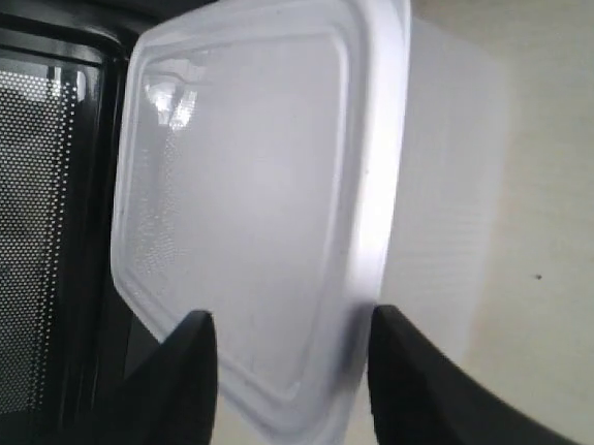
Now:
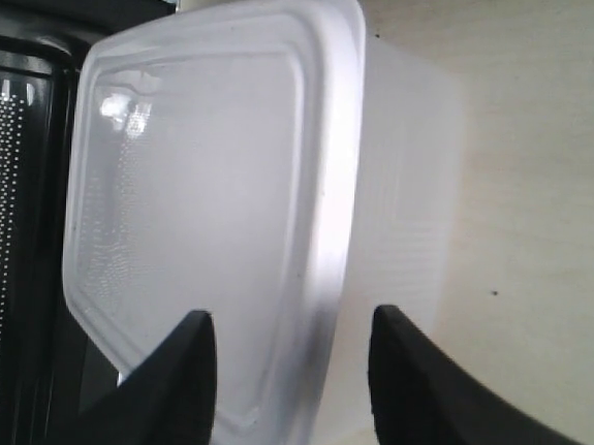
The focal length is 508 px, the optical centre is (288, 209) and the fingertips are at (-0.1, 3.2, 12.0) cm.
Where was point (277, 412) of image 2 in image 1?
[318, 389]
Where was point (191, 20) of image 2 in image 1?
[237, 5]
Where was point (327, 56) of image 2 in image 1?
[373, 36]
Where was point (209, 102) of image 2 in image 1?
[253, 86]
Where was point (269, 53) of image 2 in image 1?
[314, 35]
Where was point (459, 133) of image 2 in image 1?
[502, 117]
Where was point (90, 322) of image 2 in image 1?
[136, 300]
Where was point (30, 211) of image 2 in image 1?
[80, 201]
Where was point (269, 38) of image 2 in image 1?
[314, 21]
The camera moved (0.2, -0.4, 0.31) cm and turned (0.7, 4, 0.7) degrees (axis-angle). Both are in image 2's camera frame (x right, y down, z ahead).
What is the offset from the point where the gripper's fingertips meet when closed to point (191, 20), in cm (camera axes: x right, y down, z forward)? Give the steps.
Match in image 1: (237, 5)
Lens distortion: small
With the camera's turn undone = (237, 5) rotated by (-0.7, -4, -0.7) degrees = (199, 11)
Parallax in y = 11 - 20 = -9 px, too small to triangulate
Estimated depth ≈ 17.6 cm
Right of the camera = (x - centre x) * depth / focal length = (191 - 288) * 17.6 / 508 = -3.4 cm
Down from the camera = (y - centre y) * depth / focal length = (20 - 209) * 17.6 / 508 = -6.5 cm
From the fingertips = (right, down, depth) - fingertips = (-3.4, -6.5, 17.6) - (-0.1, 3.2, 12.0) = (-3.3, -9.7, 5.6) cm
Between the fingers? no
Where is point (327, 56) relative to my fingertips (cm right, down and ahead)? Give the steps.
Match in image 1: (373, 36)
Lens distortion: small
With the camera's turn undone = (373, 36) rotated by (-0.7, -4, -0.7) degrees = (335, 44)
Parallax in y = 44 - 56 = -12 px
Pixels from centre = 44 - 209 = -165 px
Depth = (focal length * move down - pixels from centre * move ahead) / parallax = (508 * (-0.4) - (-165) * 0.31) / (-12) = (-203.2 - (-51.15)) / (-12) = -152.05 / (-12) = 12.7 cm
Right of the camera = (x - centre x) * depth / focal length = (327 - 288) * 12.7 / 508 = 1.0 cm
Down from the camera = (y - centre y) * depth / focal length = (56 - 209) * 12.7 / 508 = -3.8 cm
From the fingertips = (right, down, depth) - fingertips = (1.0, -3.8, 12.7) - (-0.1, 3.2, 12.0) = (1.1, -7.0, 0.7) cm
Between the fingers? no
